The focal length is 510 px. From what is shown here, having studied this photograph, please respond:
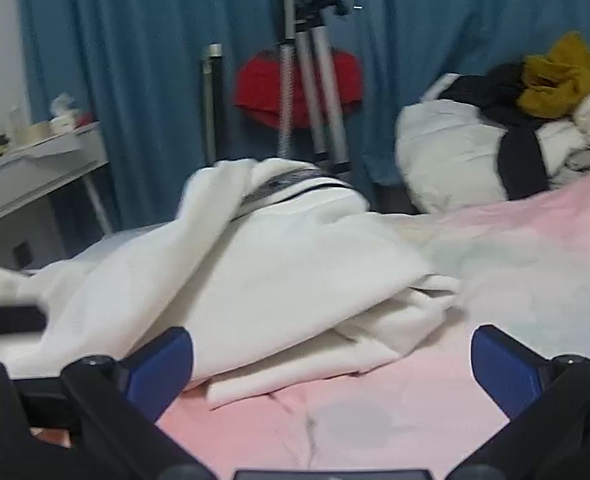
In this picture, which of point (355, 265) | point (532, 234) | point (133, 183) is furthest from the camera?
point (133, 183)

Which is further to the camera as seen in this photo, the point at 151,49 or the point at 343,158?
the point at 151,49

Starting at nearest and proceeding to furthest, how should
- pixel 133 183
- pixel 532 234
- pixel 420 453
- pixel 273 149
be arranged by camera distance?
pixel 420 453, pixel 532 234, pixel 273 149, pixel 133 183

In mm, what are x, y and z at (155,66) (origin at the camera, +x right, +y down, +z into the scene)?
(-527, -636, 1767)

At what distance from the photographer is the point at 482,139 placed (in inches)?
44.06

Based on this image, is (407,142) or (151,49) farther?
(151,49)

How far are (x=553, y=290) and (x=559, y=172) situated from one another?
682 mm

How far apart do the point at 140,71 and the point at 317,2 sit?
85.1 centimetres

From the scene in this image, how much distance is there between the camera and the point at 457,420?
32.6 cm

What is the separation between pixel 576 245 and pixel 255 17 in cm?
142.2

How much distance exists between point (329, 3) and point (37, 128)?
1211 millimetres

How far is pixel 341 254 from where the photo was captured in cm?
39.8

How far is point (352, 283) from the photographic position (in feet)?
1.260

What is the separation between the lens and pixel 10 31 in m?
1.789

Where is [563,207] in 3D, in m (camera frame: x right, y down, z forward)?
(0.320, -0.037, 0.544)

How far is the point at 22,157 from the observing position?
147.4 centimetres

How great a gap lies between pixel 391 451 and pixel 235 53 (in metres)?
1.578

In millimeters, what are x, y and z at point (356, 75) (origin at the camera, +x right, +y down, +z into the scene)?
(191, -518, 1538)

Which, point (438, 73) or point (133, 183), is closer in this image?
point (438, 73)

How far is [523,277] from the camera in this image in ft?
1.481

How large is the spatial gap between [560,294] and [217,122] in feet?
3.498

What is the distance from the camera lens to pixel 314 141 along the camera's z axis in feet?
5.260

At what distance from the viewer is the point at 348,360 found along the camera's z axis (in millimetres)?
396
